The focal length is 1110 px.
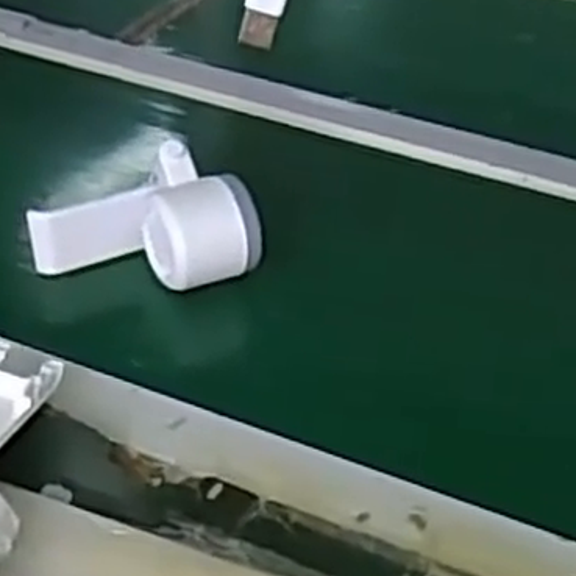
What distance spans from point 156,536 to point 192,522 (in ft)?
0.078

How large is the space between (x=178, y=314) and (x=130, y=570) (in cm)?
22.0

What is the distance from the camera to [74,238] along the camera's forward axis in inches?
25.77

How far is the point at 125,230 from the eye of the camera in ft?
2.152

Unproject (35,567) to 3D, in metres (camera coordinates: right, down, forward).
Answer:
(-0.106, 0.117, 0.459)

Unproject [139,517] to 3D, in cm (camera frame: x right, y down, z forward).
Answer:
(-6.8, 10.6, 50.8)

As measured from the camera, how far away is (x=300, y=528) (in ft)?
1.670

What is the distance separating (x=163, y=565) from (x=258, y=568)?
0.041 m

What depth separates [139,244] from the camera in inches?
25.91

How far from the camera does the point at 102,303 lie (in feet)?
2.207

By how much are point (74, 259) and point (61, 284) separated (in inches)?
0.78

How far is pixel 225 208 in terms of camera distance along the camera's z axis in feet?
2.074

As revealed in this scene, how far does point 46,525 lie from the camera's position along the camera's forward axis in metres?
0.483

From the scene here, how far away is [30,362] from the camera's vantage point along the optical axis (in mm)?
551

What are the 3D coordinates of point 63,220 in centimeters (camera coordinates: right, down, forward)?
(-13.0, -3.8, 65.0)

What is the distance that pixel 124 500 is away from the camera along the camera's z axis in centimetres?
51.4
